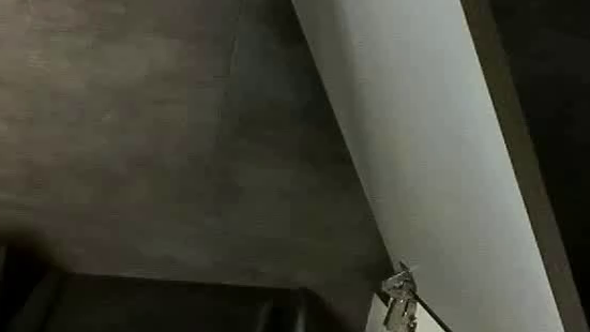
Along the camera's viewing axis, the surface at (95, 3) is 129.5 cm out.
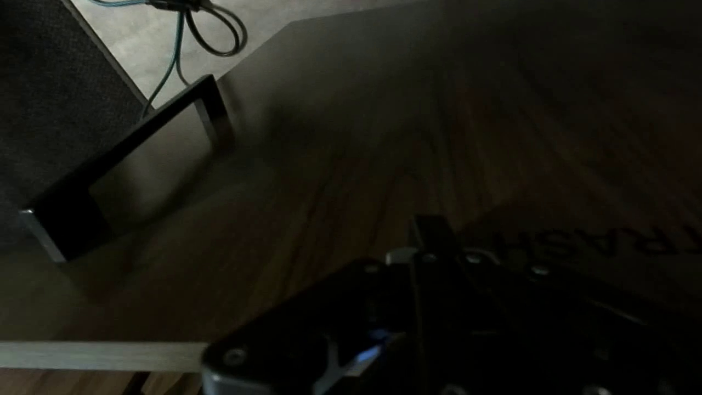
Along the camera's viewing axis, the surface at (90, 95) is 106.2 cm out.
